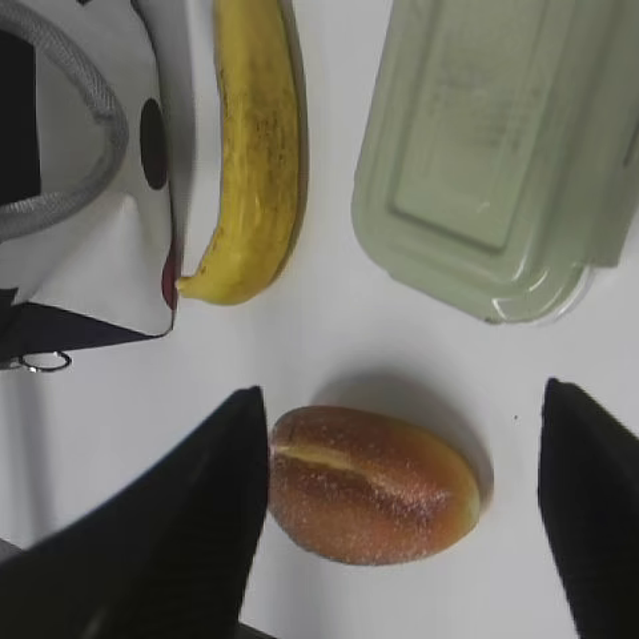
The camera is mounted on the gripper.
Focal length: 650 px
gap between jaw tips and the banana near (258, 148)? approx. 24.6 cm
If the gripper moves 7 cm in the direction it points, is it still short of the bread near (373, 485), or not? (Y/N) Y
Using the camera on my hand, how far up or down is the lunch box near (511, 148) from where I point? 2.8 cm up
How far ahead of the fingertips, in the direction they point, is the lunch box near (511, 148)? approx. 11.5 cm
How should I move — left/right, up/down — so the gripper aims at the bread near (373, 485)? 1.0 cm to the left, then 11.4 cm down
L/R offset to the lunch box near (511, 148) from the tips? 3.9 cm to the right
